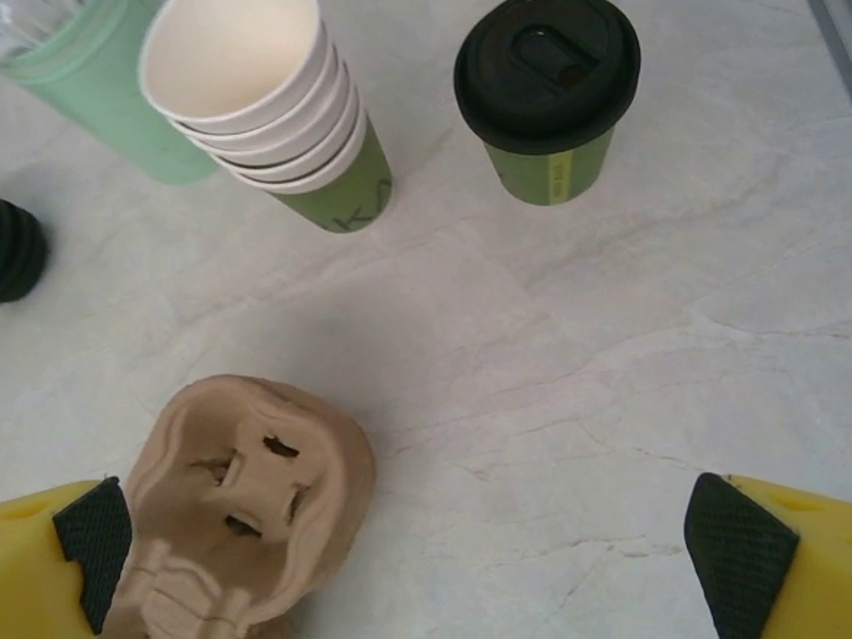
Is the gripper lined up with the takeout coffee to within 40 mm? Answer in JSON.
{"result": false}
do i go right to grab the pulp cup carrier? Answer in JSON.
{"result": false}
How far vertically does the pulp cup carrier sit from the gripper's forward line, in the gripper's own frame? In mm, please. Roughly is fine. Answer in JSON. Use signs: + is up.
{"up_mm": -171}
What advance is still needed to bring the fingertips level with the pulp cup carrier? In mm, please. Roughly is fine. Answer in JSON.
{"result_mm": 158}
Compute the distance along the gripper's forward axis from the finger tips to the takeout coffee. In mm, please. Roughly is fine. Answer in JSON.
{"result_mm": 207}
